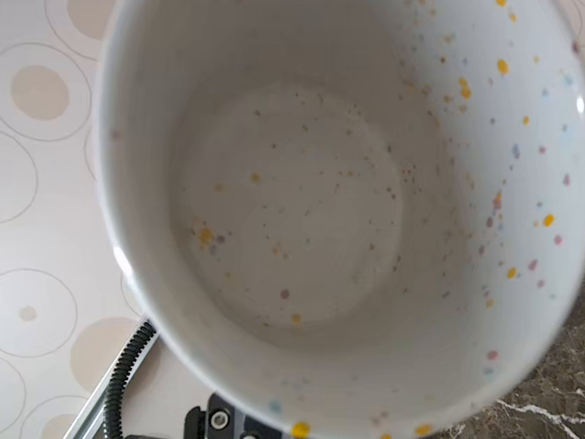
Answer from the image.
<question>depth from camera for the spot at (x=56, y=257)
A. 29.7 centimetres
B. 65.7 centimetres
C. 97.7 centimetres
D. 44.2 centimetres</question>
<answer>B. 65.7 centimetres</answer>
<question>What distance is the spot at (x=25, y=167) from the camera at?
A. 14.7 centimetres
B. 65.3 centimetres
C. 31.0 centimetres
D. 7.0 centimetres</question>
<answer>B. 65.3 centimetres</answer>
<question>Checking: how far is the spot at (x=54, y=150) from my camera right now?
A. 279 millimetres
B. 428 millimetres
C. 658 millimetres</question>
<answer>C. 658 millimetres</answer>
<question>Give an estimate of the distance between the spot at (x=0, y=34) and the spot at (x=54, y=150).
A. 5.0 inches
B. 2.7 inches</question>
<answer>A. 5.0 inches</answer>
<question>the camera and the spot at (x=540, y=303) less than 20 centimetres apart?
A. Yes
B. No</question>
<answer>A. Yes</answer>
